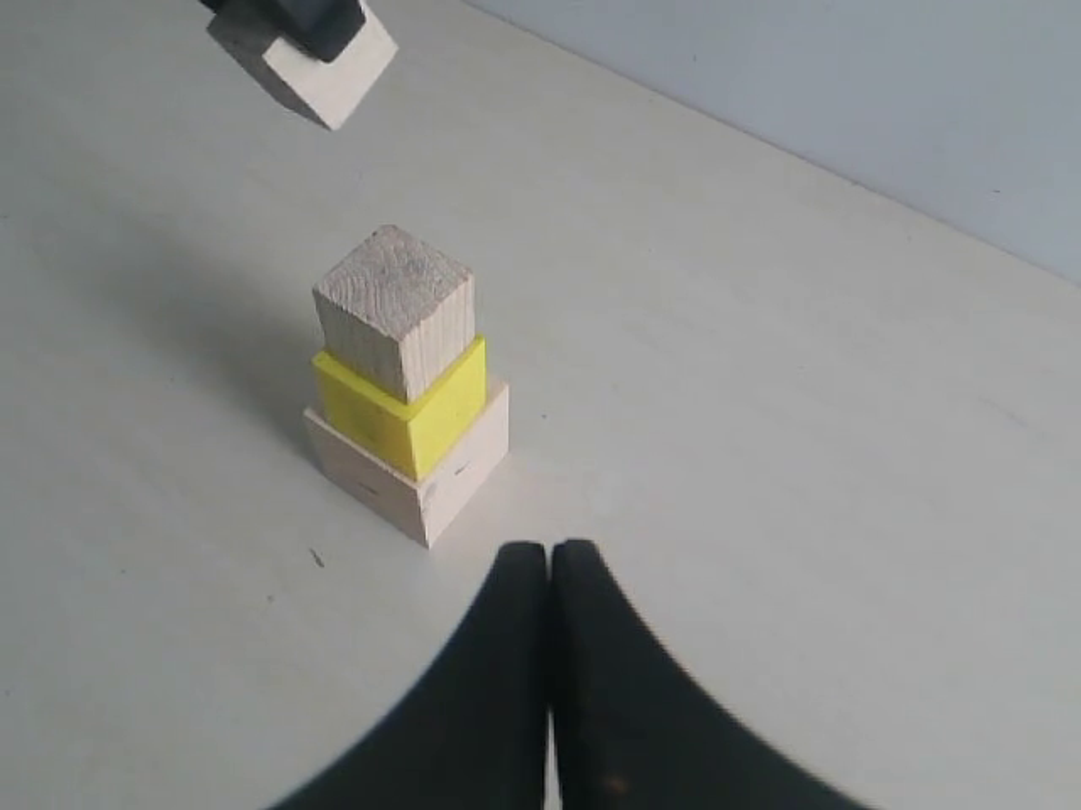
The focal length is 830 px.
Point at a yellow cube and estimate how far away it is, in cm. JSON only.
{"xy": [414, 434], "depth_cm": 38.6}
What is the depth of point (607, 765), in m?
0.07
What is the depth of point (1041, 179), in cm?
58.0
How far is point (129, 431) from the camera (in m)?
0.53
